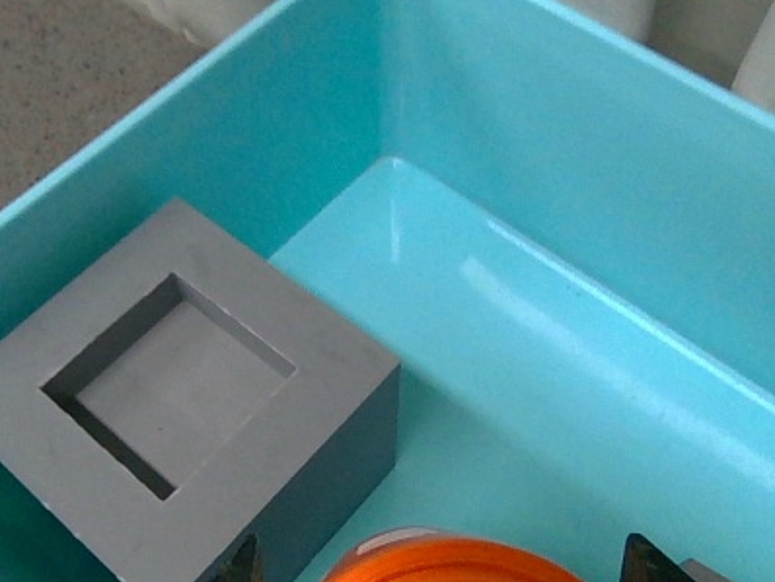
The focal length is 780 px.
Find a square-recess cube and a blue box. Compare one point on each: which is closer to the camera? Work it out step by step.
Square-recess cube: pixel (184, 405), depth ~ 22.2 cm
Blue box: pixel (672, 320), depth ~ 30.5 cm
Compare the depths: 22.2 < 30.5
Closer: square-recess cube
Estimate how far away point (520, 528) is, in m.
0.274
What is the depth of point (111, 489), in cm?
19.6
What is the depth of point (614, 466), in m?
0.283
